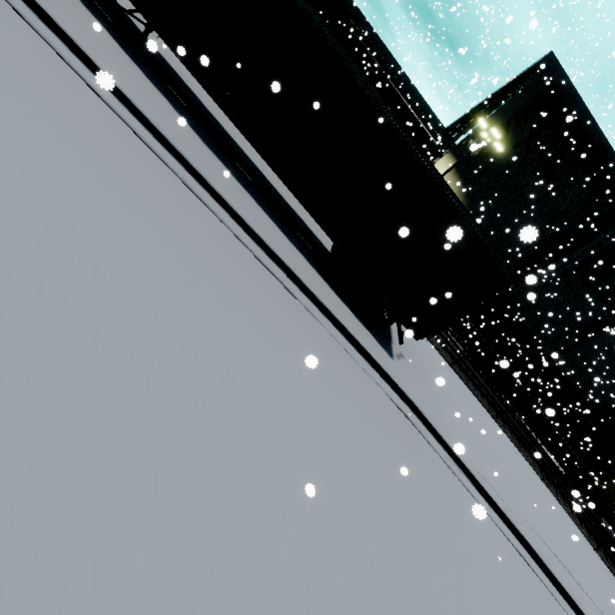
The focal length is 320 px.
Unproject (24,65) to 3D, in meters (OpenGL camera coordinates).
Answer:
(-4.21, 3.60, -4.87)

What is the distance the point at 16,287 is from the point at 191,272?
218 cm

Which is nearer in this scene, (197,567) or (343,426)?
(197,567)

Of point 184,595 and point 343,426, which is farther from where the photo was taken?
point 343,426

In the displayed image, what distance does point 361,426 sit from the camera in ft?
19.2

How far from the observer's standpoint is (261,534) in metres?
3.07

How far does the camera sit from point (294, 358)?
18.1 ft

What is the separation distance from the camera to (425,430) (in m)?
8.02

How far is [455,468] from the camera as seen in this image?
7991 millimetres

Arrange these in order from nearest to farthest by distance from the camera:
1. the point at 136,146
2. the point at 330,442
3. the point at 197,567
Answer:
the point at 197,567 < the point at 330,442 < the point at 136,146

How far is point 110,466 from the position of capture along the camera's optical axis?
2482 millimetres

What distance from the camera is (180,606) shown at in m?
2.28

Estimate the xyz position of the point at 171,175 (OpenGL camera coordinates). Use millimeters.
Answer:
(-2629, 2554, -6248)

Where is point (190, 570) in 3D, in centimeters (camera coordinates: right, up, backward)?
(-90, -203, -245)

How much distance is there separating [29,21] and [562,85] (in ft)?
92.2

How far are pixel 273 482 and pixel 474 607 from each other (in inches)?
174

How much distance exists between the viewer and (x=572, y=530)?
1356cm

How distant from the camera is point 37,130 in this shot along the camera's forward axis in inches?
166

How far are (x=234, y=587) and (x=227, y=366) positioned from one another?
2214 mm

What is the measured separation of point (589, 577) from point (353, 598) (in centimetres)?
1331

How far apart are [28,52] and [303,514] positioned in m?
7.88

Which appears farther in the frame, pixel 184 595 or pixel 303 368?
pixel 303 368

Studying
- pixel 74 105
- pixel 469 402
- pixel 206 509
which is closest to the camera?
pixel 206 509
